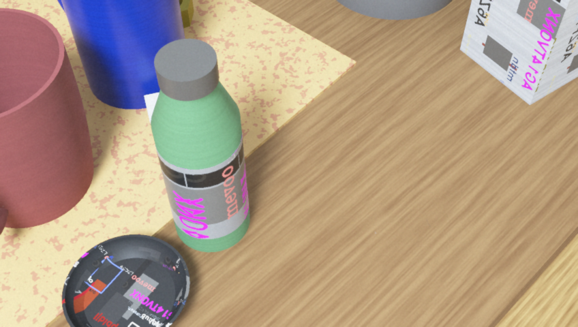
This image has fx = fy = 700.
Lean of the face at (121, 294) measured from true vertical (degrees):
90 deg
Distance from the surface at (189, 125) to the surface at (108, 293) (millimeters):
125 mm
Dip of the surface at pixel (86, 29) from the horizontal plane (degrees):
90 deg
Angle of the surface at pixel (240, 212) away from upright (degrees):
0 deg
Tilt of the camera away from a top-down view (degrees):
39 deg
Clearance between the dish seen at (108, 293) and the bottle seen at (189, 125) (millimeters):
11 mm
